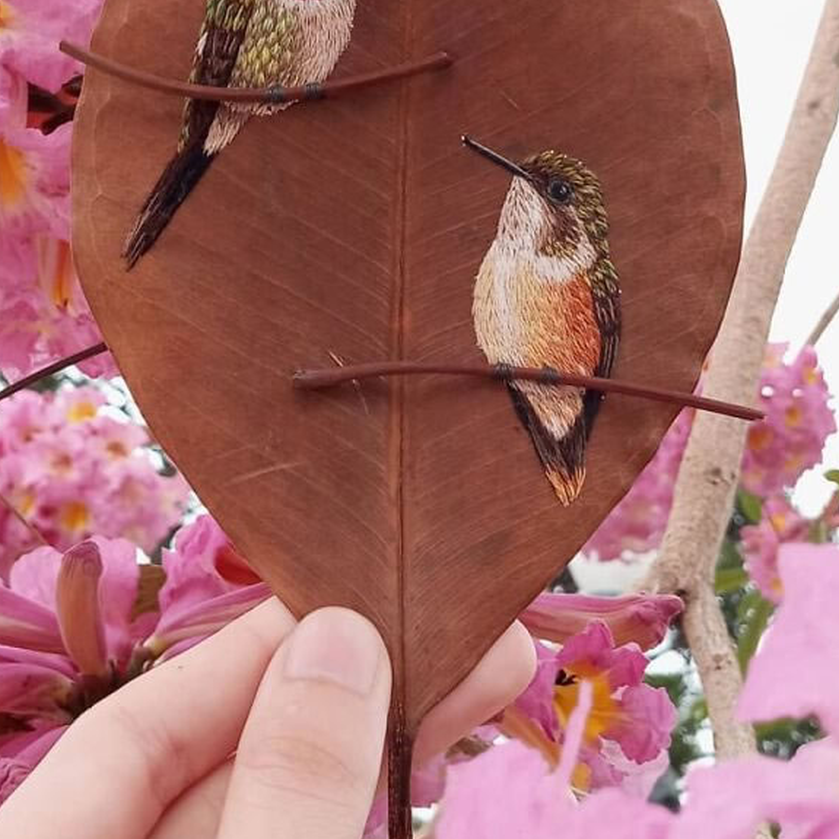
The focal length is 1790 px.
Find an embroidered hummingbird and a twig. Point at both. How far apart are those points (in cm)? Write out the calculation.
Embroidered hummingbird: pixel (261, 29), depth ≈ 25.5 cm
Twig: pixel (517, 374), depth ≈ 25.1 cm
Difference in the image plane ≈ 6.1 cm
Depth difference = 25.5 - 25.1 = 0.4 cm
Total distance = sqrt(difference in the image plane^2 + depth difference^2) = sqrt(6.1^2 + 0.4^2) = 6.1 cm
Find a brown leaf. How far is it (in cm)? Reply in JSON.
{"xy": [396, 174], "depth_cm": 25.6}
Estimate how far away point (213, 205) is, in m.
0.253
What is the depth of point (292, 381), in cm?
24.9
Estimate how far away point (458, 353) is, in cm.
25.5
